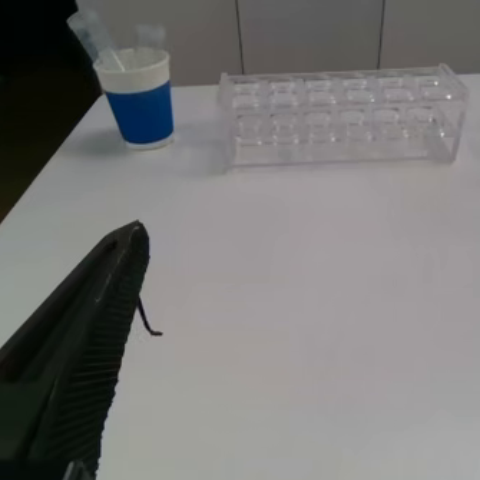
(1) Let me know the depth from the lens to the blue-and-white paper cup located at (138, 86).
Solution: 46.9 cm, roughly.
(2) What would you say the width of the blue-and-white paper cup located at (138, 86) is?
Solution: The blue-and-white paper cup located at (138, 86): about 6.6 cm.
